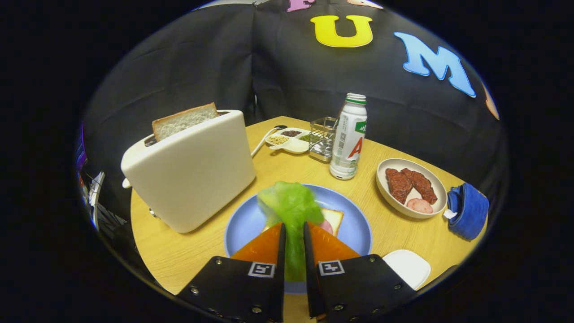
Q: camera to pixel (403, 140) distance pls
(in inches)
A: 17.2
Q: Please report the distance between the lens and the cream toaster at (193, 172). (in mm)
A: 171
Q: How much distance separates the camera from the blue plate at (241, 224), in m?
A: 0.203
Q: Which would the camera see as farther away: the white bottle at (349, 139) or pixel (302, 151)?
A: pixel (302, 151)
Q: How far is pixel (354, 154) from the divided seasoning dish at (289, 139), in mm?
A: 250
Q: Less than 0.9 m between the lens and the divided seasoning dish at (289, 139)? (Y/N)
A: Y
